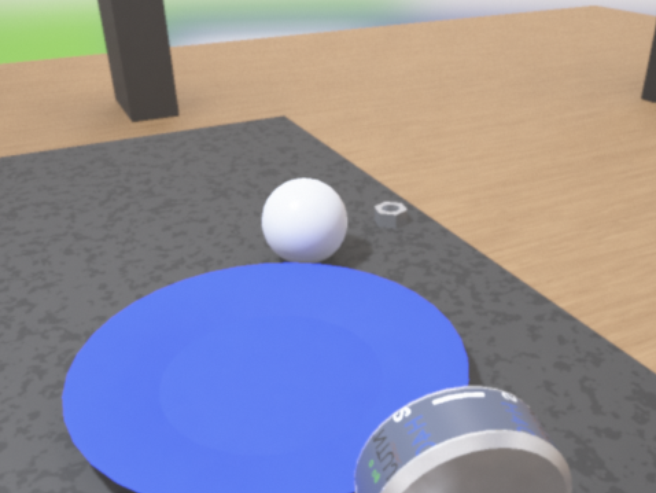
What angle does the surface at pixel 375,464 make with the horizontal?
about 60 deg
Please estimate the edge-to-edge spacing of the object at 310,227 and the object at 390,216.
about 2.1 inches
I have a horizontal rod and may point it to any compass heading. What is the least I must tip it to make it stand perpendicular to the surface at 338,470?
about 74 deg
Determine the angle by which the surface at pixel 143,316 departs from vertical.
about 74 deg
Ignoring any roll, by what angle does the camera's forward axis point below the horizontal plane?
about 27 deg
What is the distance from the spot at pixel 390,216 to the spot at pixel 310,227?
about 4.4 inches
